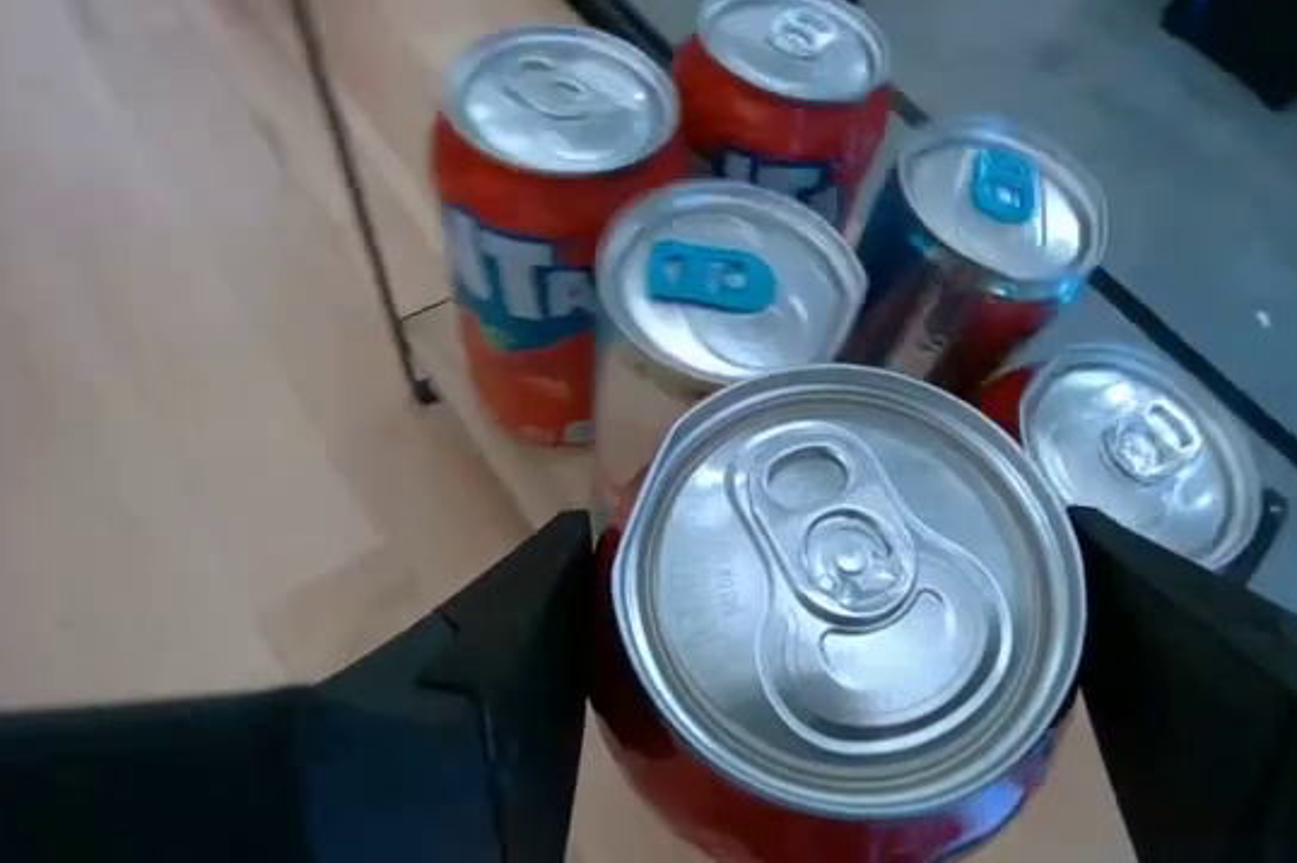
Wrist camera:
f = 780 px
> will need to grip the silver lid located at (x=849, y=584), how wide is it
The breadth of the silver lid located at (x=849, y=584) is about 5.2 cm.
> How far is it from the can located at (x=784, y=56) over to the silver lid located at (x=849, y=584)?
Between the can located at (x=784, y=56) and the silver lid located at (x=849, y=584), the distance is 16.9 cm.
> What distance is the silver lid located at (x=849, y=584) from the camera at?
Relative to the camera, the silver lid located at (x=849, y=584) sits at a depth of 8.8 cm.
